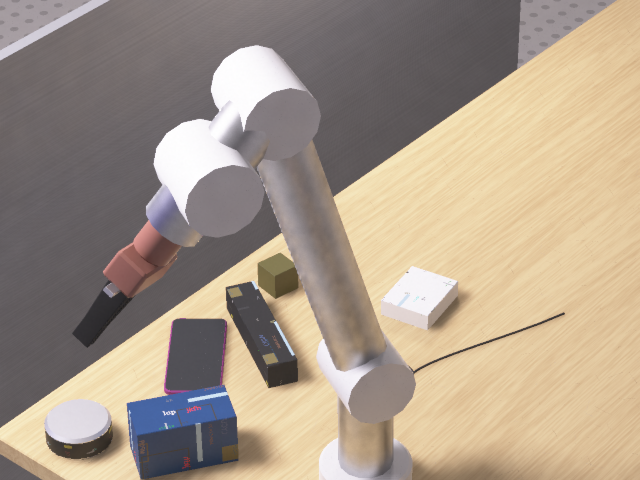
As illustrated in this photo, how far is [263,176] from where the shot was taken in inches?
92.11

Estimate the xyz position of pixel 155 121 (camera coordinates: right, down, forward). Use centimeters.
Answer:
(-25.3, -18.2, 330.7)

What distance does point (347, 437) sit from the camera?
2602 mm

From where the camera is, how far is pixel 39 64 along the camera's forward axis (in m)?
3.050

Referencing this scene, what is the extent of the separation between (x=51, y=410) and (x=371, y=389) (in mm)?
457

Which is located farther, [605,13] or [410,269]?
[605,13]

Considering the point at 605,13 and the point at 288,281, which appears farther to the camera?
the point at 605,13

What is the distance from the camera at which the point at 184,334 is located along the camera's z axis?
2.906 m

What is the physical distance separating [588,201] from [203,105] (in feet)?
2.095

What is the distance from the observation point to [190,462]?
8.823ft

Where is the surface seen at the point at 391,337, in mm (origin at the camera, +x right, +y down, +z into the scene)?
(97, 132, 2909)

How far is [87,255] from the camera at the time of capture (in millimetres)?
3300

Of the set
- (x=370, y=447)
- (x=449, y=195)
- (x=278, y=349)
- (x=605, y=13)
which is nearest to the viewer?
(x=370, y=447)

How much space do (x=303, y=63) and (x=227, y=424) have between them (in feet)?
3.390

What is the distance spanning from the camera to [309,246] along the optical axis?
2.392m

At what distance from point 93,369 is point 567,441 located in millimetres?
634

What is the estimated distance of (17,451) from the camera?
2736 mm
